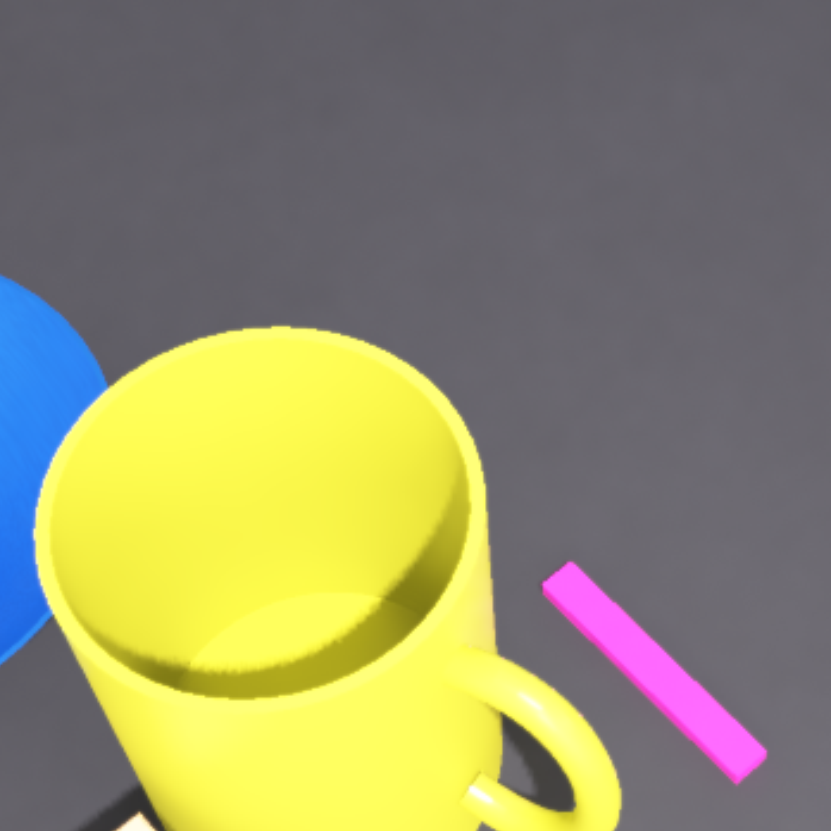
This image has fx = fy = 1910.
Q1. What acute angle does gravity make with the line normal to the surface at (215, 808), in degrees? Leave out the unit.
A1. 90

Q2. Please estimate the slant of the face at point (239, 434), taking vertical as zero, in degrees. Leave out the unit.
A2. 0

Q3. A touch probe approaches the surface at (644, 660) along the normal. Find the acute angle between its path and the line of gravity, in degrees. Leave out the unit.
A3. 1

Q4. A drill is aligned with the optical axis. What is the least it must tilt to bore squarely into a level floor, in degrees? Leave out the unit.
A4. 34

